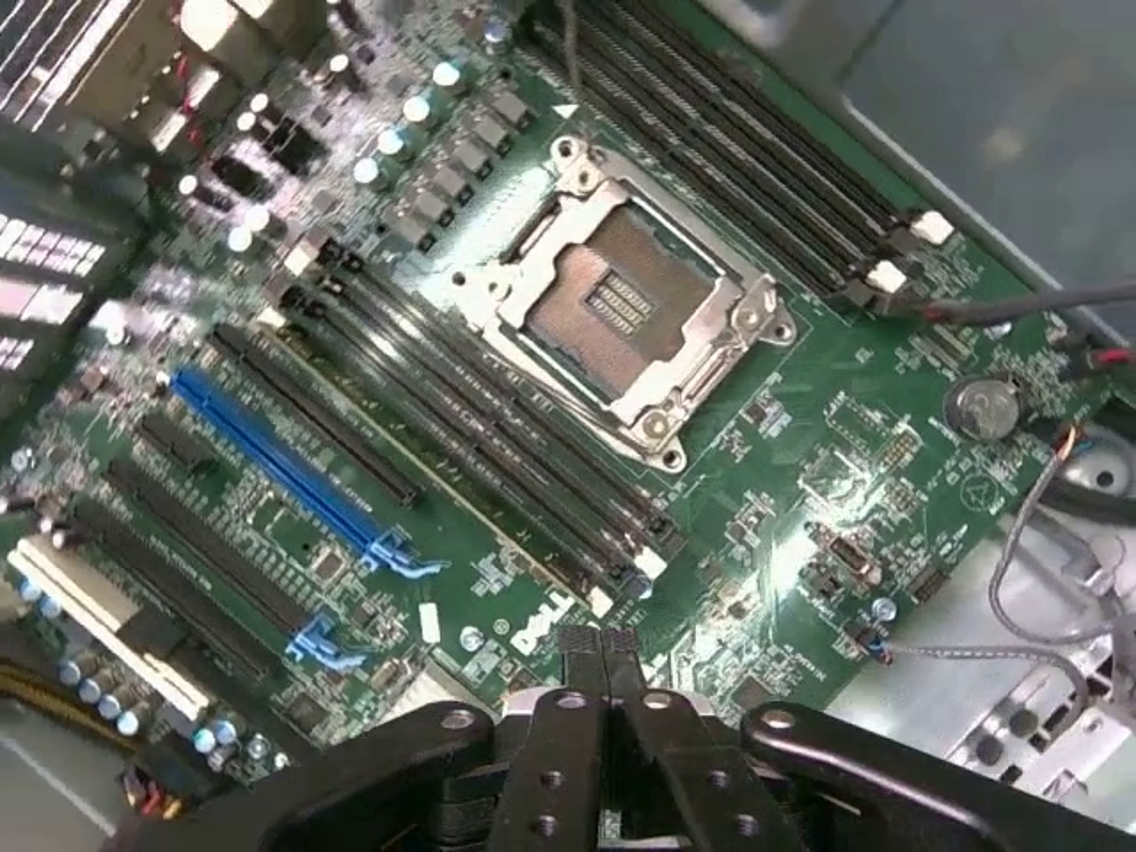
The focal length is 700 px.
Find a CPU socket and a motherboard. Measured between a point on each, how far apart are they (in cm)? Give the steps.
CPU socket: at (616, 302), depth ≈ 23.5 cm
Motherboard: at (490, 350), depth ≈ 23.9 cm
Offset in the image plane ≈ 4.5 cm
Depth offset = 23.9 − 23.5 = 0.4 cm
Straight-line distance = √(offset in the image plane² + depth offset²) = √(4.5² + 0.4²) = 4.5 cm
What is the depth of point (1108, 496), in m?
0.241
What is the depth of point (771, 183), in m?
0.230
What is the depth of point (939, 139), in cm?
20.5
